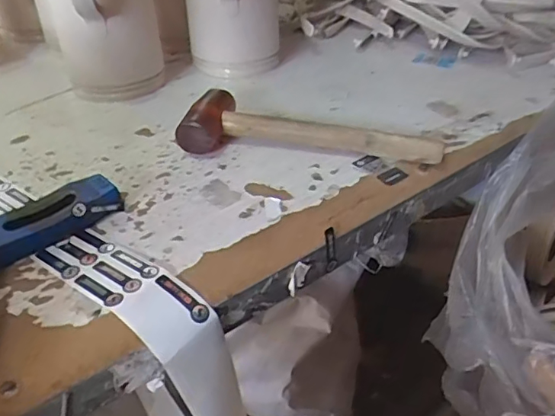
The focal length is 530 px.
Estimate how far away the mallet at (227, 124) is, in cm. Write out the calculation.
Opposite edges: (176, 131), (443, 143)
True size ~ 30.0 cm
Size in pixels = sqrt((443 - 176)**2 + (143 - 131)**2) = 267 px
Depth = focal length * true size / size in pixels = 530 * 30.0 / 267 = 59.6 cm
